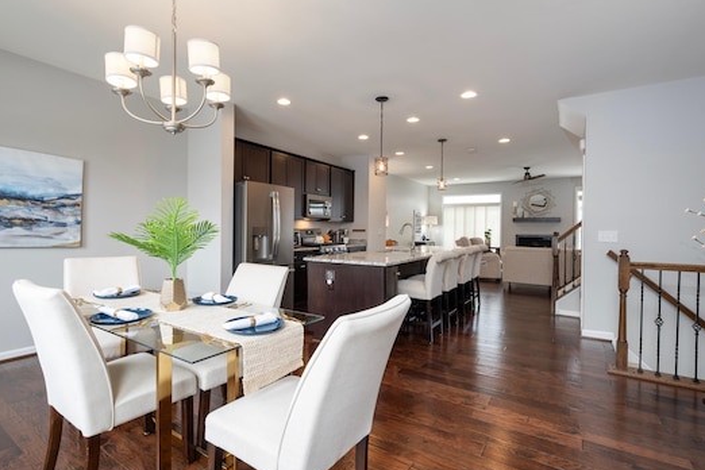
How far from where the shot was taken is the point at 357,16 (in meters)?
2.44

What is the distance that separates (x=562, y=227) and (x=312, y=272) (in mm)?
8765

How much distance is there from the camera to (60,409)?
152cm

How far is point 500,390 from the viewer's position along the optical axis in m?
2.80

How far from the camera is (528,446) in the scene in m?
2.09

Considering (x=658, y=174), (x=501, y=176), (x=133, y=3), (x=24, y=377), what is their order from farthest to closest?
(x=501, y=176)
(x=658, y=174)
(x=24, y=377)
(x=133, y=3)

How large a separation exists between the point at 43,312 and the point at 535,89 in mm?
4346

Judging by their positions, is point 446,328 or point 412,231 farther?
point 412,231

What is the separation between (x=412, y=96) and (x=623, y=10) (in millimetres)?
1902

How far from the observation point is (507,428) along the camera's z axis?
227 cm

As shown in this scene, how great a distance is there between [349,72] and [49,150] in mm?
2874

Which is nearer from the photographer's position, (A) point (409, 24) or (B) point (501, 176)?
(A) point (409, 24)

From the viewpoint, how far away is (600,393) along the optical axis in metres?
2.82

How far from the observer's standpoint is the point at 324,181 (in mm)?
6639

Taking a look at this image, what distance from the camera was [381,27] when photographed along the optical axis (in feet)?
8.47

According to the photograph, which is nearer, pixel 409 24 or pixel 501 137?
pixel 409 24

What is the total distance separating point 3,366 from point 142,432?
191cm

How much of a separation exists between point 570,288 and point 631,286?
212cm

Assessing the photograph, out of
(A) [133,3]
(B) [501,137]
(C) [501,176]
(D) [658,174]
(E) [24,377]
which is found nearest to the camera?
(A) [133,3]

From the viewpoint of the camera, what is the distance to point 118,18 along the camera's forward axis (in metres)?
2.40

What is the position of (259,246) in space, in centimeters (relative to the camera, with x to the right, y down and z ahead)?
(-119, 14, 456)

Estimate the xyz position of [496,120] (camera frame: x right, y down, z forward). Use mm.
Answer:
(1911, -1537, 4901)

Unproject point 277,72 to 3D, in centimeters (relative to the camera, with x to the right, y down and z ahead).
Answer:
(-71, -153, 331)
